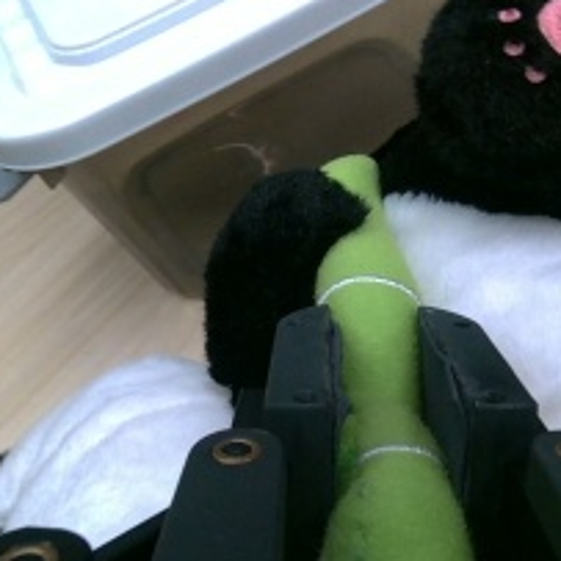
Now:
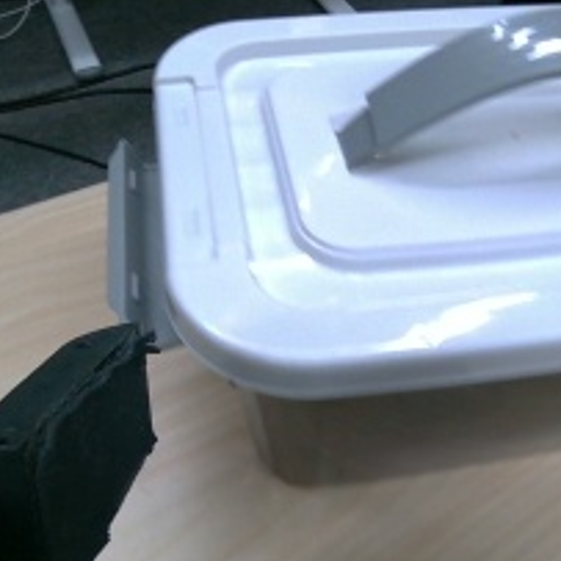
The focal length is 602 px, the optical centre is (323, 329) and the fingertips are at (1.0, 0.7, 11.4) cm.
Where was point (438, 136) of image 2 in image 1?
out of view
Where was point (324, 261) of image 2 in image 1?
[76, 62]
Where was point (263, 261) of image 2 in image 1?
[31, 83]
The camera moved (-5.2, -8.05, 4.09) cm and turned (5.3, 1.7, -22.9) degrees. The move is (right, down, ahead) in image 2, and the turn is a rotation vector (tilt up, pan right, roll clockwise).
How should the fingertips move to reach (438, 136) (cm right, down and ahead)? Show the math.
Match in image 1: out of view, so can't triangulate
Depth by eye ~ 20.3 cm
Right of the camera = (x - centre x) * depth / focal length = (438 - 323) * 20.3 / 602 = 3.9 cm
Down from the camera = (y - centre y) * depth / focal length = (136 - 329) * 20.3 / 602 = -6.5 cm
From the fingertips = (right, down, depth) - fingertips = (3.9, -6.5, 20.3) - (1.0, 0.7, 11.4) = (2.9, -7.2, 8.9) cm
Between the fingers? no
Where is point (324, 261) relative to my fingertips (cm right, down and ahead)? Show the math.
Match in image 1: (76, 62)
Lens distortion: small
Corrected for the turn = (76, 62) rotated by (-5.3, -1.7, 22.9) degrees = (176, 48)
Parallax in y = 48 - 261 = -213 px
Pixels from centre = 48 - 329 = -281 px
Depth = (focal length * move down - pixels from centre * move ahead) / parallax = (602 * (-8.05) - (-281) * 4.09) / (-213) = (-4846.1 - (-1149.29)) / (-213) = -3696.81 / (-213) = 17.4 cm
Right of the camera = (x - centre x) * depth / focal length = (324 - 323) * 17.4 / 602 = 0.0 cm
Down from the camera = (y - centre y) * depth / focal length = (261 - 329) * 17.4 / 602 = -2.0 cm
From the fingertips = (right, down, depth) - fingertips = (0.0, -2.0, 17.4) - (1.0, 0.7, 11.4) = (-1.0, -2.7, 6.0) cm
Between the fingers? no
